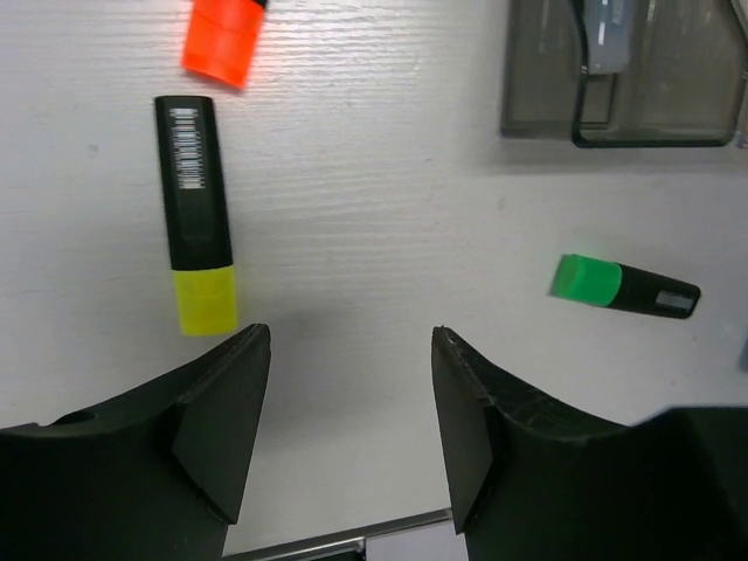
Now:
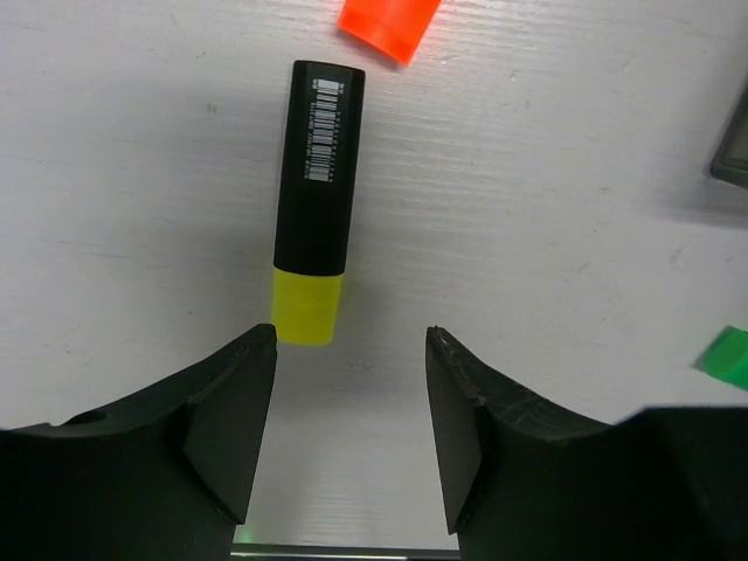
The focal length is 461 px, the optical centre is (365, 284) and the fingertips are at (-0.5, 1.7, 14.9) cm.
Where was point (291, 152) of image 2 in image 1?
[166, 171]
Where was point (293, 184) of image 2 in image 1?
[173, 196]
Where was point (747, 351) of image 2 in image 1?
[577, 270]
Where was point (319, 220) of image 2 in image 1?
[201, 221]
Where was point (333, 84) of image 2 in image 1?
[187, 110]
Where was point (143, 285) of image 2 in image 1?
[55, 314]
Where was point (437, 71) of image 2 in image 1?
[272, 91]
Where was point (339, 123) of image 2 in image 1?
[200, 140]
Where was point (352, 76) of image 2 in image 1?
[201, 102]
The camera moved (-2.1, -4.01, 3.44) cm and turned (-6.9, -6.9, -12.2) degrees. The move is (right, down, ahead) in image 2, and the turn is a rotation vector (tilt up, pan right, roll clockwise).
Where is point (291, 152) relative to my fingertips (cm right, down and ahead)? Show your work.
Match in image 1: (166, 171)
Lens distortion: small
With the camera's turn undone = (166, 171) rotated by (6.9, 6.9, 12.2) degrees = (255, 82)
Disparity in y = 82 - 152 = -70 px
Pixels from centre = 82 - 284 = -202 px
Depth = (focal length × move down - pixels from centre × move ahead) / disparity = (461 × (-4.01) - (-202) × 3.44) / (-70) = (-1848.61 - (-694.88)) / (-70) = -1153.73 / (-70) = 16.5 cm
Right of the camera = (x - centre x) × depth / focal length = (291 - 365) × 16.5 / 461 = -2.6 cm
Down from the camera = (y - centre y) × depth / focal length = (152 - 284) × 16.5 / 461 = -4.7 cm
From the fingertips = (right, down, depth) - fingertips = (-2.6, -4.7, 16.5) - (-0.5, 1.7, 14.9) = (-2.1, -6.4, 1.6) cm
Between the fingers? no
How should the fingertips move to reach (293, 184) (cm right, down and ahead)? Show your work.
Match in image 1: (173, 196)
Lens distortion: small
With the camera's turn undone = (173, 196) rotated by (6.9, 6.9, 12.2) degrees = (258, 109)
Disparity in y = 109 - 184 = -75 px
Pixels from centre = 109 - 284 = -175 px
Depth = (focal length × move down - pixels from centre × move ahead) / disparity = (461 × (-4.01) - (-175) × 3.44) / (-75) = (-1848.61 - (-602)) / (-75) = -1246.61 / (-75) = 16.6 cm
Right of the camera = (x - centre x) × depth / focal length = (293 - 365) × 16.6 / 461 = -2.6 cm
Down from the camera = (y - centre y) × depth / focal length = (184 - 284) × 16.6 / 461 = -3.6 cm
From the fingertips = (right, down, depth) - fingertips = (-2.6, -3.6, 16.6) - (-0.5, 1.7, 14.9) = (-2.1, -5.3, 1.7) cm
Between the fingers? no
